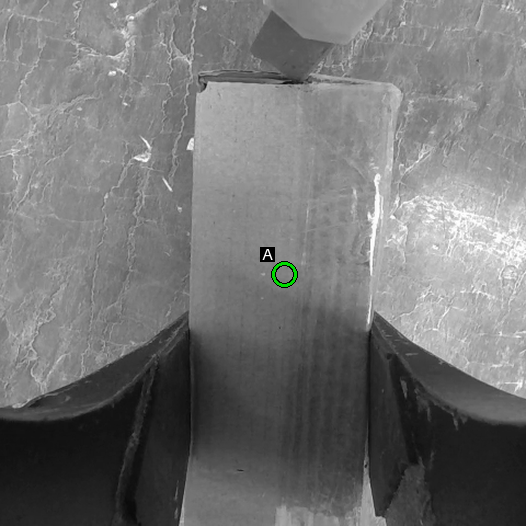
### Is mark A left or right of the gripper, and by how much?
Right by 0.2 cm.

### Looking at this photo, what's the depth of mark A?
Approx. 11.7 cm.

